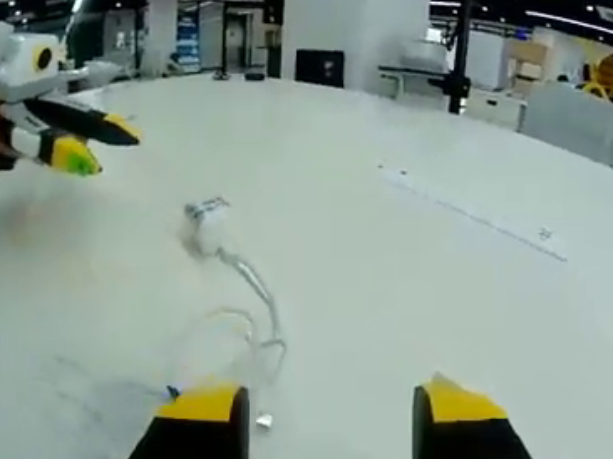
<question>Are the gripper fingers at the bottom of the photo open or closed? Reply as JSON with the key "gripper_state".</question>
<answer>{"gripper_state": "open"}</answer>
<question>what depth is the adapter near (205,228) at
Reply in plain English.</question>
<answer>Somewhere near 26.7 cm.</answer>
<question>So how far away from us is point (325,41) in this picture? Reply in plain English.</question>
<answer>I'd say 276.8 cm.</answer>
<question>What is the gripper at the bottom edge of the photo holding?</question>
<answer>It isn't holding anything between its fingers.</answer>
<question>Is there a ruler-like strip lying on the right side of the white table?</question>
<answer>Yes, a long, thin ruler-like strip lies on the right side of the table.</answer>
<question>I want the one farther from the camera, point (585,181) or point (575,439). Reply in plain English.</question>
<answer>Point (585,181) lies farther out.</answer>
